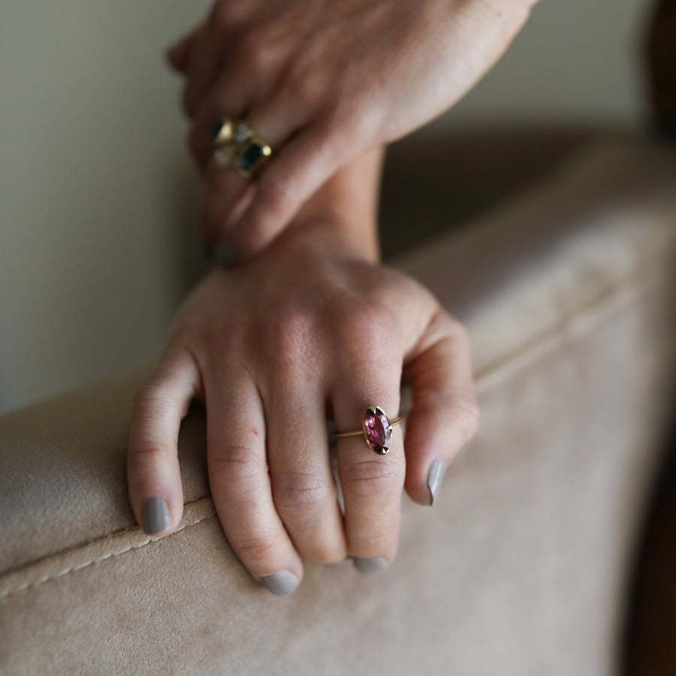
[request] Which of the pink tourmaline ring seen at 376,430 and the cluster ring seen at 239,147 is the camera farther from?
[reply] the cluster ring
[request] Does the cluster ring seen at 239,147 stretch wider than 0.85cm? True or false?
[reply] true
